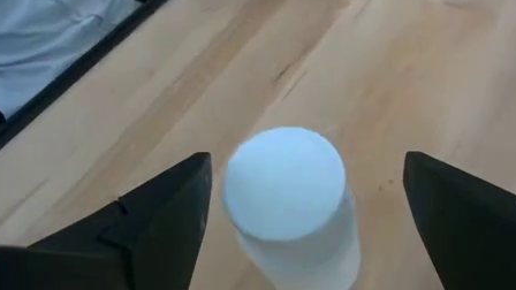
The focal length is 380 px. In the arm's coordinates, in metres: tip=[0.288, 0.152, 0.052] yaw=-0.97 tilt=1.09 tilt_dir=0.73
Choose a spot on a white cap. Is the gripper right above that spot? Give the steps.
White cap: pixel (285, 181)
Where the gripper would land: (318, 173)
Offset right in the picture ≈ -0.009 m
Offset up in the picture ≈ -0.004 m
Picture right, in the arm's axes = (cos(yaw), sin(yaw)) = (cos(-0.97), sin(-0.97)) = (0.565, -0.825)
Picture up, in the arm's axes = (-sin(yaw), cos(yaw)) = (0.825, 0.565)
Move = offset right × picture right + offset up × picture up = -0.009 × (0.565, -0.825) + (-0.004) × (0.825, 0.565) = (-0.008, 0.005) m
Goal = tip + move = (0.288, 0.152) + (-0.008, 0.005) = (0.280, 0.157) m
Length of the move = √((-0.008)² + 0.005²) = 0.009 m
Lined up (within 0.02 m)? 0.009 < 0.02, so yes
